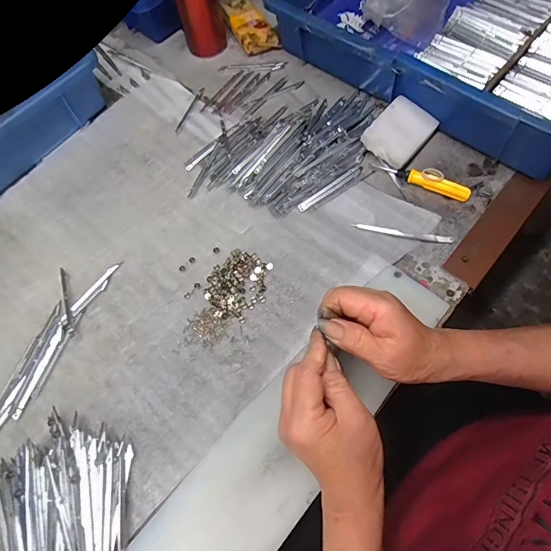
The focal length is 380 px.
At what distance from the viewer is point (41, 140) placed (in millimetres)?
478

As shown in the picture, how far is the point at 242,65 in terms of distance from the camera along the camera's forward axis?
21.40 inches

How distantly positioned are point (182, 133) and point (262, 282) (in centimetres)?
24.0

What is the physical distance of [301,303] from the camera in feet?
1.277

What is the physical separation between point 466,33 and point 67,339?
0.568 metres

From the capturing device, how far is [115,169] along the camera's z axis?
48.6cm

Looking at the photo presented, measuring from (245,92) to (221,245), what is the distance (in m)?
0.235

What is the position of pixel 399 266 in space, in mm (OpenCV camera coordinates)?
(131, -9, 400)

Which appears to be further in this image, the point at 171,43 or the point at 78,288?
the point at 171,43

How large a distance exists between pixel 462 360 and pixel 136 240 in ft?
1.160

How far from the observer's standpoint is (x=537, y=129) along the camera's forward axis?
36.0cm

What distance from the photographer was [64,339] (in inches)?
15.59

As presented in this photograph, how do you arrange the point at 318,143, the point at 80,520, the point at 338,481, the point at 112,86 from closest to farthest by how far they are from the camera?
the point at 338,481 < the point at 80,520 < the point at 318,143 < the point at 112,86

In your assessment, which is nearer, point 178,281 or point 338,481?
point 338,481

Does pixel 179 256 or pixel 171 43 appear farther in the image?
pixel 171 43

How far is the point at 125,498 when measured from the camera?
32.9 centimetres

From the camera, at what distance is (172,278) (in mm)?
419

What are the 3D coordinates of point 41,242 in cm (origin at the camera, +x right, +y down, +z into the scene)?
(-27.1, -3.8, 45.3)

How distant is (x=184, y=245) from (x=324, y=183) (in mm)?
177

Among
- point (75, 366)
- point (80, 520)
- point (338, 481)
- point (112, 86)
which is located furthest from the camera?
point (112, 86)

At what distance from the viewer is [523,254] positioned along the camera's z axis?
41.29 inches

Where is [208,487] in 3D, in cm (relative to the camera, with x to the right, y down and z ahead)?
(-5.6, 17.8, 32.1)

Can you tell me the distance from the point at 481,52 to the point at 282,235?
12.46 inches
